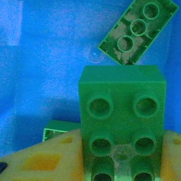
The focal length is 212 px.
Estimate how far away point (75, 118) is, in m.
0.18
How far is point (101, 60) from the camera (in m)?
0.18
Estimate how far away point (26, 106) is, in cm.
18.0
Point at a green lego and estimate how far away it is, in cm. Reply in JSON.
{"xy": [122, 119], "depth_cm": 7.7}
